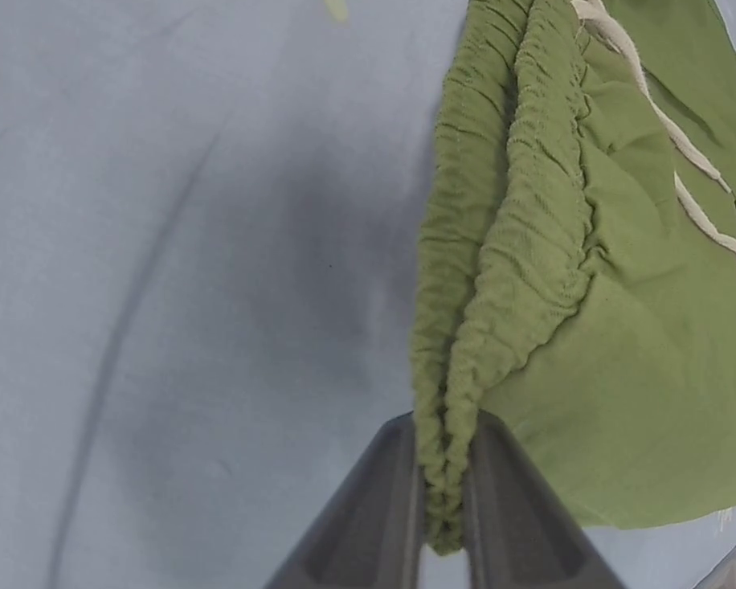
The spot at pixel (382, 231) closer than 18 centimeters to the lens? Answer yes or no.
Yes

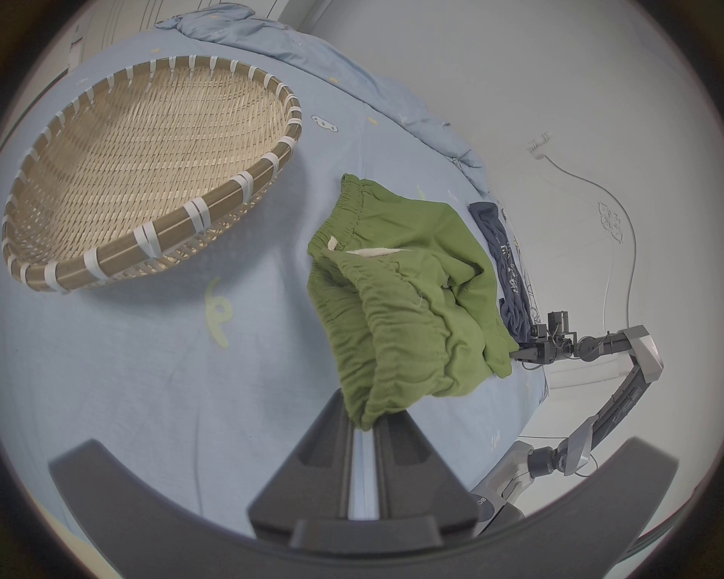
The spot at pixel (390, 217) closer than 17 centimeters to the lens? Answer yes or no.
No

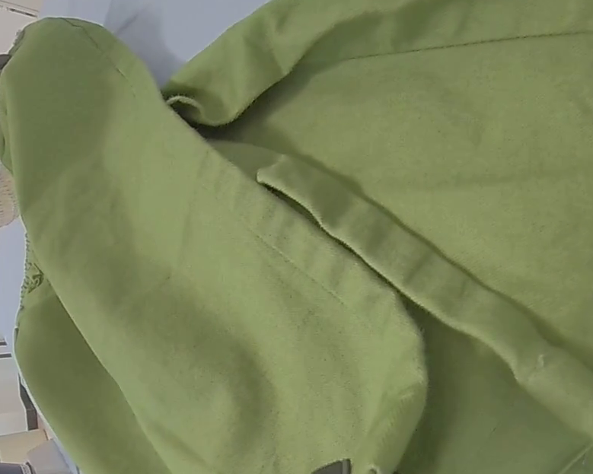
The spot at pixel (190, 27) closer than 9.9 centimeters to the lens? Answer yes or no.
No

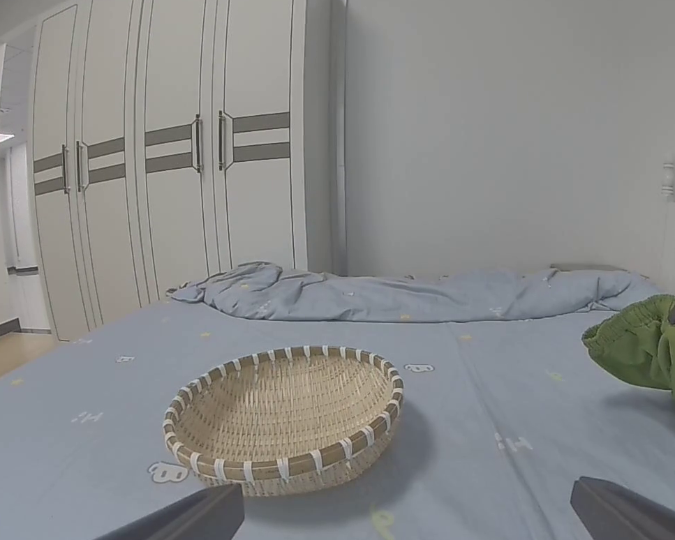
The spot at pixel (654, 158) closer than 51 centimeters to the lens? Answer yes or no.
No

